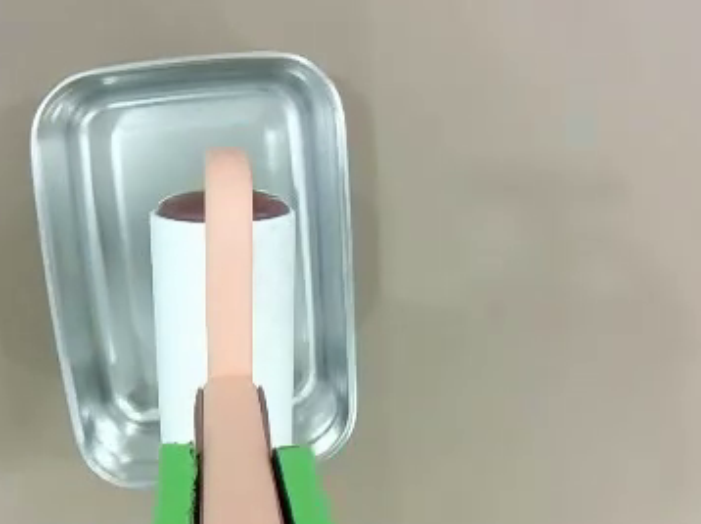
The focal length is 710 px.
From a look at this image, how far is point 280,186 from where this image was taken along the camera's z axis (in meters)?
0.319

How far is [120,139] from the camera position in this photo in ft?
1.053

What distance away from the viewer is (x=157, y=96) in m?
0.315

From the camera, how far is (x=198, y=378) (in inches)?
7.75

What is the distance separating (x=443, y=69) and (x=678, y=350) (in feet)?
0.738

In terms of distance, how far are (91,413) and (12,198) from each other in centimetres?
11.2

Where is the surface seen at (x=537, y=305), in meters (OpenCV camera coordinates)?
(0.103, 0.023, 0.383)

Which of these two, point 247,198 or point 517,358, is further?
point 517,358

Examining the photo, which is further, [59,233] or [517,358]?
[517,358]

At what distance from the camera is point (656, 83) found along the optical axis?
373mm

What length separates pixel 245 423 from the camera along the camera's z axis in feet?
0.514

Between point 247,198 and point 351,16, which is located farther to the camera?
point 351,16

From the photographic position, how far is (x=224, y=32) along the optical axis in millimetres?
323

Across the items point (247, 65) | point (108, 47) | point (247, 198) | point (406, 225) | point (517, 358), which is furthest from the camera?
point (517, 358)

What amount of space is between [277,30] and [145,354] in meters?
0.172

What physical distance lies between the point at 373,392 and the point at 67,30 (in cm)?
24.0

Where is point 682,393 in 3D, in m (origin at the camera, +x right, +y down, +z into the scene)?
(0.214, 0.080, 0.418)

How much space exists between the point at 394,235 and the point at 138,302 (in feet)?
0.433

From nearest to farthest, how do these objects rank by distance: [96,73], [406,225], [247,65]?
[96,73]
[247,65]
[406,225]

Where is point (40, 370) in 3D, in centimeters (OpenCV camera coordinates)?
(-15.7, 5.4, 33.5)

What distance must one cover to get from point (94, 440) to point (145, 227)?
10.4 centimetres

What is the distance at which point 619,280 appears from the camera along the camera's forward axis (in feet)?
1.284

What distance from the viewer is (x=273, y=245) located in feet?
0.651
